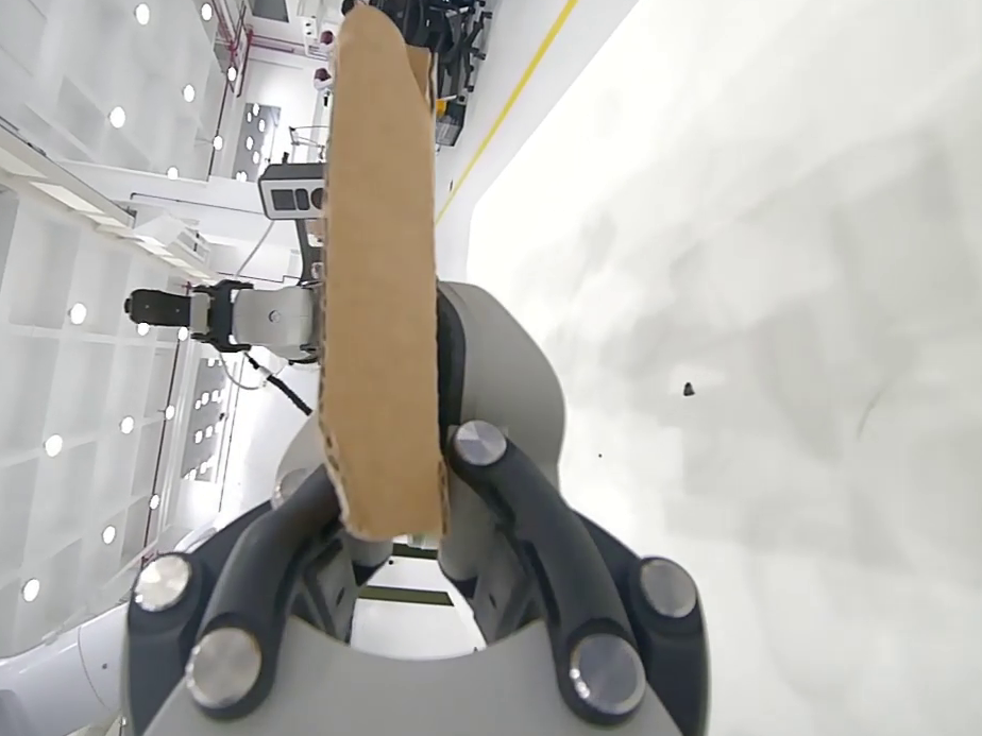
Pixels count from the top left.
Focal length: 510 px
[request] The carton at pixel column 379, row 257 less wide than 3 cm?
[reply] Yep.
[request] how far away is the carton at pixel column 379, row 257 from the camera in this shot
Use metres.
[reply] About 0.085 m.
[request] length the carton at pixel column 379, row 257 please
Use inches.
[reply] About 3.7 in.
